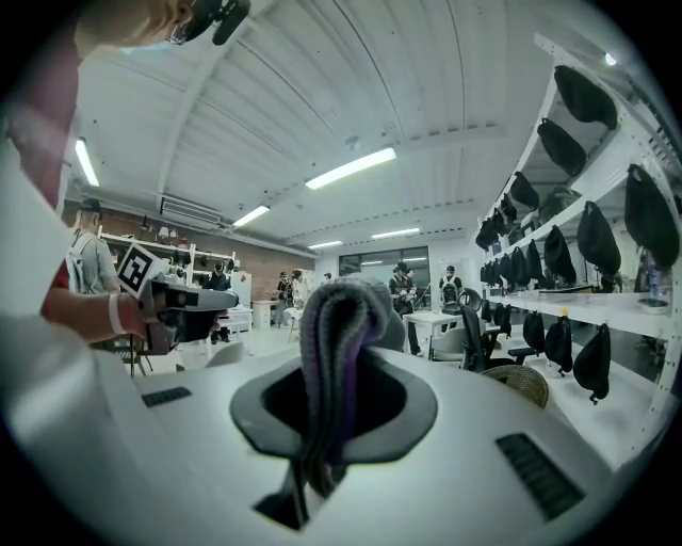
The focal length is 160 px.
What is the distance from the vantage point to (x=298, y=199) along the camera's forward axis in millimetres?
3041

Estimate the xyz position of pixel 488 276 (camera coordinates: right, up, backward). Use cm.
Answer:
(155.8, -10.6, -132.5)

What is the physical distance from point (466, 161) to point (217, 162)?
3.616 m

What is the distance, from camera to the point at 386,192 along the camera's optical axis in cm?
275.9

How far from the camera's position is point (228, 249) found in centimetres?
391.3

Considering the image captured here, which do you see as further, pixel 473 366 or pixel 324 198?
pixel 324 198

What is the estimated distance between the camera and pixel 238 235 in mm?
3955

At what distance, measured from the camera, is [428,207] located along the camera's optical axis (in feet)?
10.387

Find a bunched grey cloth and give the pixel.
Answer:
(337, 330)

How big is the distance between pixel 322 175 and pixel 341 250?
11.838 ft

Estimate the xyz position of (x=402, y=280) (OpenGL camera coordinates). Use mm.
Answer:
(1086, -249, -2678)

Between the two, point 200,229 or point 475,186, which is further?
point 200,229

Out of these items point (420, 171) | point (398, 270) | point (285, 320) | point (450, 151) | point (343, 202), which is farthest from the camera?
point (285, 320)

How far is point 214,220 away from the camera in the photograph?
3062 mm

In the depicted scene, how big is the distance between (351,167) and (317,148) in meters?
0.581

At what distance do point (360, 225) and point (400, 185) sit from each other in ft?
5.484

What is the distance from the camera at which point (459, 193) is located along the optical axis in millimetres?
2512

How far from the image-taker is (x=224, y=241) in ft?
12.516
